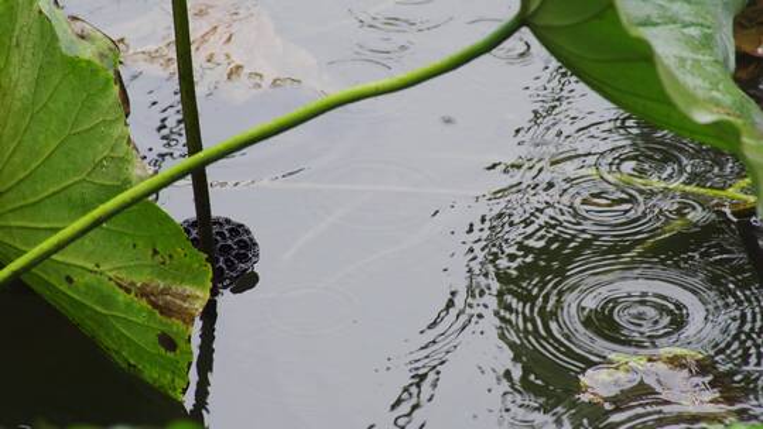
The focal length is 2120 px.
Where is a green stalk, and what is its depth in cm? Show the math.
Position in the image: (684, 188)
Opposite edges: (611, 175), (756, 199)
Size in pixels = sqrt((756 - 611)^2 + (199 - 175)^2) = 147 px
Physical size ≈ 18.0 cm
Distance from the camera = focal length * physical size / size in pixels = 2120 * 18.0 / 147 = 259.6 cm
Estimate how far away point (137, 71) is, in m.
2.915
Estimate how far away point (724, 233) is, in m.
2.537
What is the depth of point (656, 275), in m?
2.461
